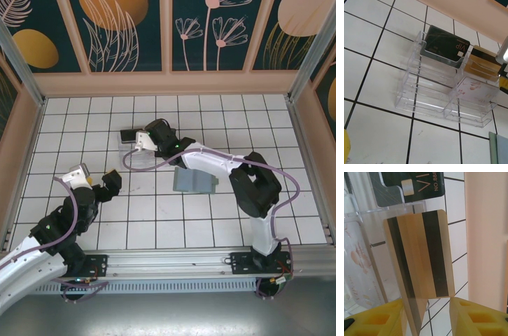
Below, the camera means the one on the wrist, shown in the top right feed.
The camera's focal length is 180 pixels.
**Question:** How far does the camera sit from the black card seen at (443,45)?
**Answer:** 12 in.

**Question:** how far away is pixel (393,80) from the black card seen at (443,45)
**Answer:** 5 in.

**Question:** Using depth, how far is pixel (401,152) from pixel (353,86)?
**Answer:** 5 in.

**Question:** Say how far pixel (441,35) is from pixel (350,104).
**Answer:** 7 in.

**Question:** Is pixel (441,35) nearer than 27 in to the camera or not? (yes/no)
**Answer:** Yes.

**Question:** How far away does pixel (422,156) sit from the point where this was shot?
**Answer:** 11 in.

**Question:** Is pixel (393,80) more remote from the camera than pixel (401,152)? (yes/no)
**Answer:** Yes.

